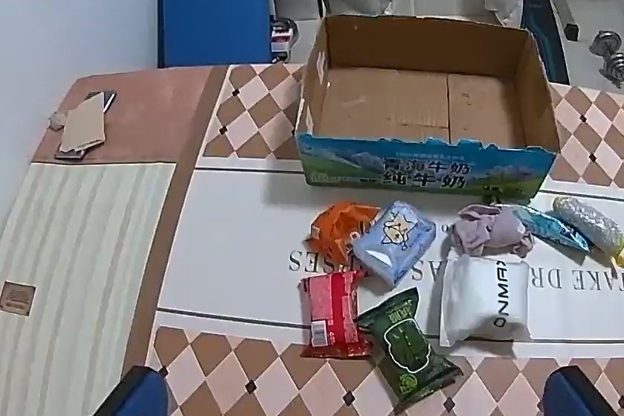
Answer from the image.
Horizontal direction for moving the orange packet at column 337, row 228 to the crumpled mauve cloth at column 489, row 232? (left/right) right
The red packet at column 333, row 314 stays where it is. Does the blue wrapper need to be moved left or right to reach it? left
To get to the white pouch, must the orange packet at column 337, row 228 move right or left in the picture? right
Would the light blue tissue pack turn out too wide for fingers spreading to 6 cm? Write 1 for yes and 0 for no. 1
To put the open cardboard box at column 426, row 102 at the light blue tissue pack, which way in the frame must it move? Answer with up or down. down
In terms of the image's left and right, which way does the blue wrapper go to reach the green packet at column 411, row 351? left
Measured against the light blue tissue pack, does the blue wrapper sit left or right in the frame? right
